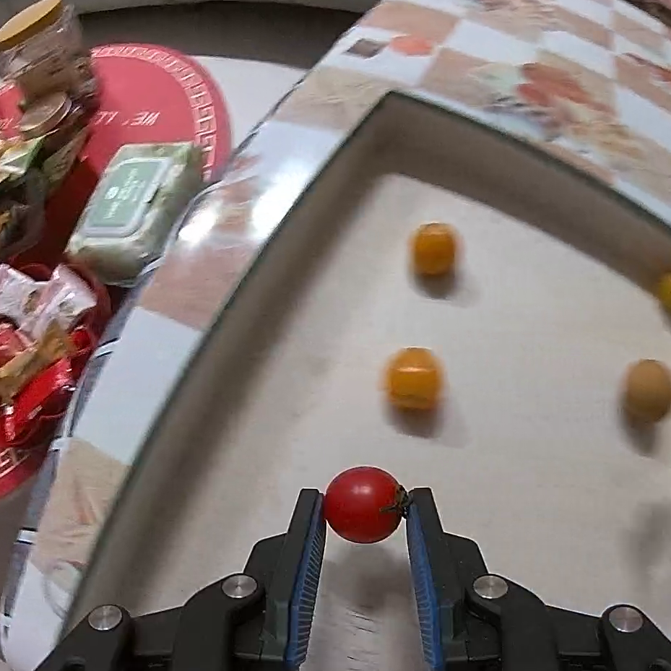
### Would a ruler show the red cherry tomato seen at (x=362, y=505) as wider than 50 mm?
Nope

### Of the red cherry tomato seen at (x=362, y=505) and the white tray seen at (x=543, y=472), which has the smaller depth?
The red cherry tomato

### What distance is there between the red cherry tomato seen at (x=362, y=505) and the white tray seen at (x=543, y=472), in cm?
~8.4 cm

